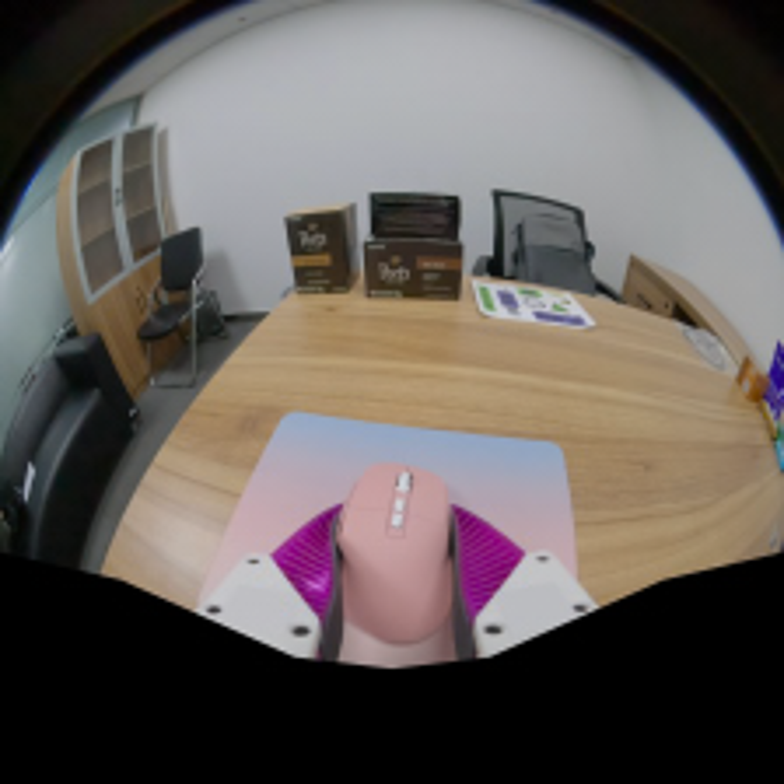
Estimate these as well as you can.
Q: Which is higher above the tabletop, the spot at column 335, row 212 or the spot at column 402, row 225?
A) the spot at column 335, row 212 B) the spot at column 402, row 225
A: A)
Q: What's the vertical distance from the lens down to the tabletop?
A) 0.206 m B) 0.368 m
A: A)
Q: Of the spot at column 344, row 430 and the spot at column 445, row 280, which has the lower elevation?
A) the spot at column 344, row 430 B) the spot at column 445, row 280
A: A)
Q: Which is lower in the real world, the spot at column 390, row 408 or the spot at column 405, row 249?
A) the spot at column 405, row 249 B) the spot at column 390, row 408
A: B)
